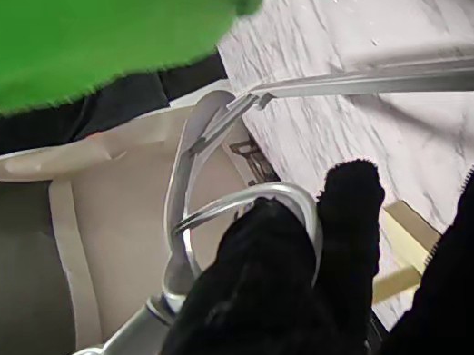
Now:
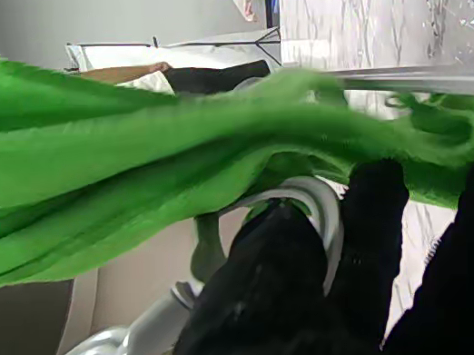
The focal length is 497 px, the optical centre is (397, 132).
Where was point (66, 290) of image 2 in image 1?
[65, 298]
